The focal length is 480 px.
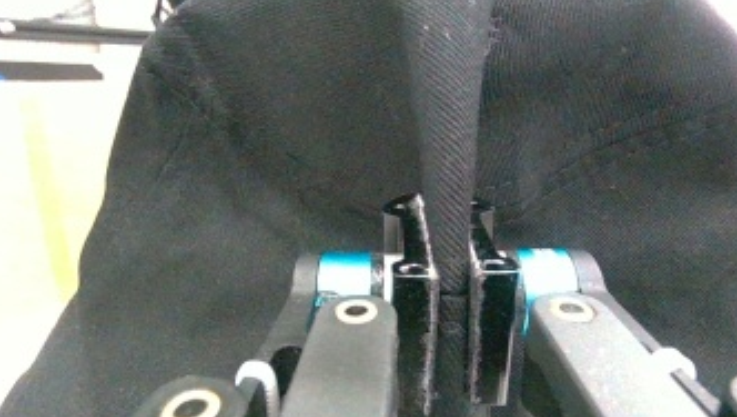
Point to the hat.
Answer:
(358,118)

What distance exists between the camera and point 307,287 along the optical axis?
0.083 metres

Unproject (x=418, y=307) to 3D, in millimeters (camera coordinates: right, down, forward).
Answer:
(9, 17, 82)

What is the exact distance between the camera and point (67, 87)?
1.677 metres

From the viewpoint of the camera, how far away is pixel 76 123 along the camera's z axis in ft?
5.596

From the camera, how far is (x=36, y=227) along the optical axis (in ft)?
5.404

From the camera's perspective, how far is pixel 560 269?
0.267ft

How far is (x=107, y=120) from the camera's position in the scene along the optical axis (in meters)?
1.781

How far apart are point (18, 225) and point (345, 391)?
6.315 ft

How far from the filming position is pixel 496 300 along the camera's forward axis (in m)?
0.081

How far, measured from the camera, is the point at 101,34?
43.84 inches

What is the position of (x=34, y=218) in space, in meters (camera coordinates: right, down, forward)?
(-1.115, 0.034, 1.636)

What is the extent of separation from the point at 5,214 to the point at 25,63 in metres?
0.559
